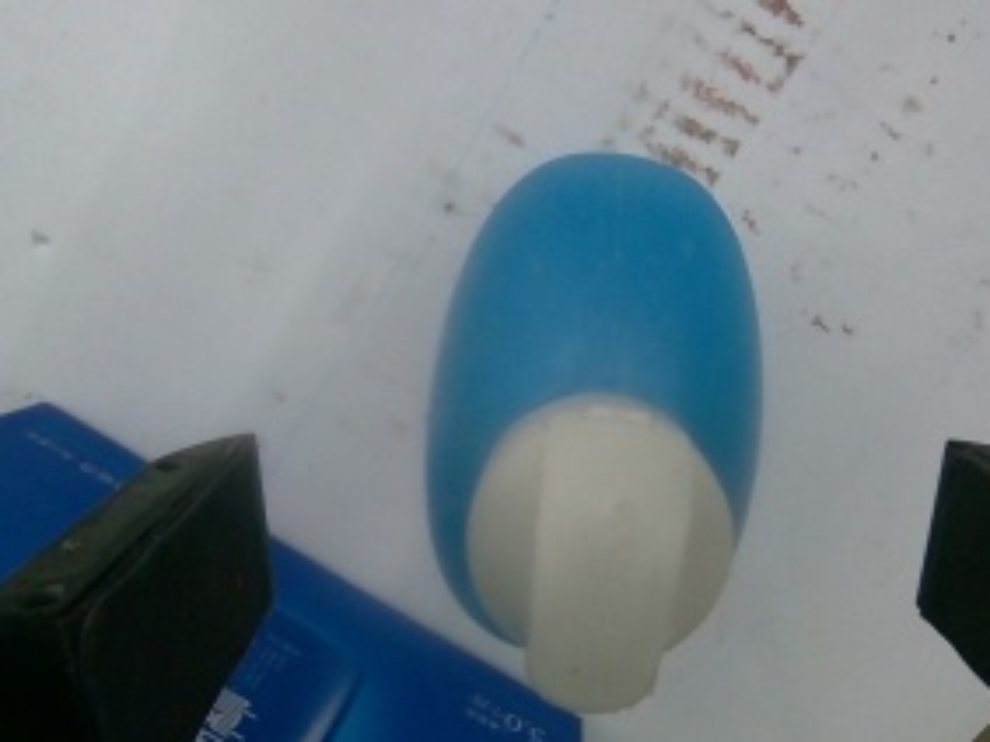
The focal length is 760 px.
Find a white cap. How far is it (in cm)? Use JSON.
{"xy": [603, 523], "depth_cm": 8.5}
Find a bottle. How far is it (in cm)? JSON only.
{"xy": [592, 446], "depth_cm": 9.0}
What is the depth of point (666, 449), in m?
0.091
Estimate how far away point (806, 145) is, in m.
0.259
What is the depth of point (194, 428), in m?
0.292
